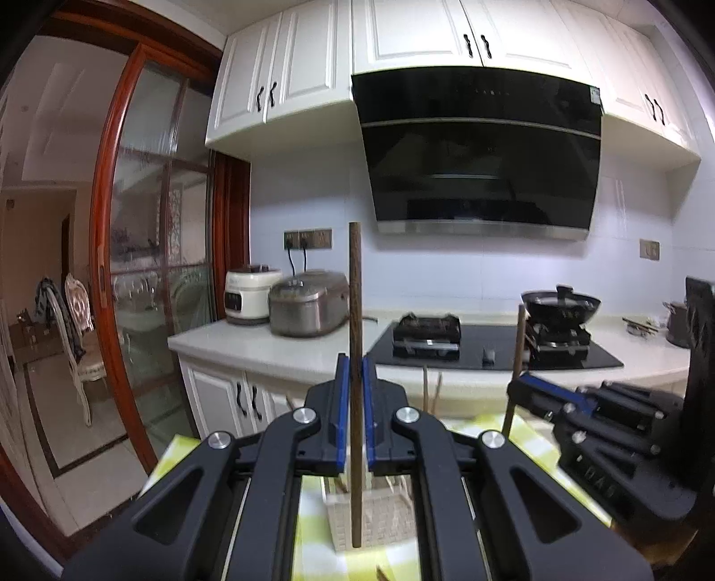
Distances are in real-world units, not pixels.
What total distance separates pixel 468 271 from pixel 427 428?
112.3 cm

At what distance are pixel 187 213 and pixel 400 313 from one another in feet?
3.700

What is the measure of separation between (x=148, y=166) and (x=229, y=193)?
525 mm

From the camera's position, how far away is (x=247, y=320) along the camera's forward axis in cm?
107.6

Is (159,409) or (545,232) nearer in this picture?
(545,232)

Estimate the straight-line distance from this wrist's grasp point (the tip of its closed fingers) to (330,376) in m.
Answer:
0.569

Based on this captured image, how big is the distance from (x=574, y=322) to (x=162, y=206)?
1.643 meters

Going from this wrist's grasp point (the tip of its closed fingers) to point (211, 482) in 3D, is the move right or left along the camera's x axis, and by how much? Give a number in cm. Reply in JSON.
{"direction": "left", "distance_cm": 3.5}

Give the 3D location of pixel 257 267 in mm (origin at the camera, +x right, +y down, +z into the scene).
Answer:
(-432, -116, 1149)

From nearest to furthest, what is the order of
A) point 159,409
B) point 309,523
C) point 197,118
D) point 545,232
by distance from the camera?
point 309,523 → point 545,232 → point 159,409 → point 197,118

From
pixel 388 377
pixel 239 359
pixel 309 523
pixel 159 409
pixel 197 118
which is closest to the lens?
pixel 309 523

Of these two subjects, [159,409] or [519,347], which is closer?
[519,347]

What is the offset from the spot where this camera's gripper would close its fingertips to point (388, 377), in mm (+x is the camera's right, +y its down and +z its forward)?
(76, 162, 500)

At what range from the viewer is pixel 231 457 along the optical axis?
61 millimetres

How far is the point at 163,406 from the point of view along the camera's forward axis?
3.196 feet

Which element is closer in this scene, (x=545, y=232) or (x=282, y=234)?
(x=545, y=232)

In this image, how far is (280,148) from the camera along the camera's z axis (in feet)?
3.903

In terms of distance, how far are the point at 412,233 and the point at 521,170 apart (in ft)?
1.750

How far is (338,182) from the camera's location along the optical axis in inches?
47.52

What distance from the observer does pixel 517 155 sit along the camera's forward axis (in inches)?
29.33

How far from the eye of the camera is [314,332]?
0.942 meters

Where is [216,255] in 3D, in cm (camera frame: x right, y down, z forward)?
(-73.3, -20.1, 130.0)

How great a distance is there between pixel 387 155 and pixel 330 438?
3.207 ft

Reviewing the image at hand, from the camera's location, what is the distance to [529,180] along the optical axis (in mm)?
781

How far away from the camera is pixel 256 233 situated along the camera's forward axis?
1385 millimetres

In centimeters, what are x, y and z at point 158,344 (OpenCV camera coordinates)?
(-88.9, 22.4, 99.2)

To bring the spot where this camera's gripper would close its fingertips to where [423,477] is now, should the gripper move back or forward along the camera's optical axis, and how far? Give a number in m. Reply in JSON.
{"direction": "back", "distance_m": 0.075}
